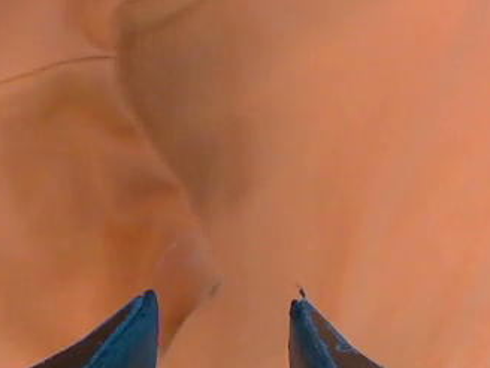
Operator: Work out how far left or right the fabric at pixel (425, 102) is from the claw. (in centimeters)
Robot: 7.6cm right
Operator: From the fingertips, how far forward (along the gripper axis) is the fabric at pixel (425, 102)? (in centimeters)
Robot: Approximately 11.0cm
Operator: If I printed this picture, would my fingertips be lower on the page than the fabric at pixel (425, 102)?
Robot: Yes
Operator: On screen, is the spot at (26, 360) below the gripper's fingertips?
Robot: Yes
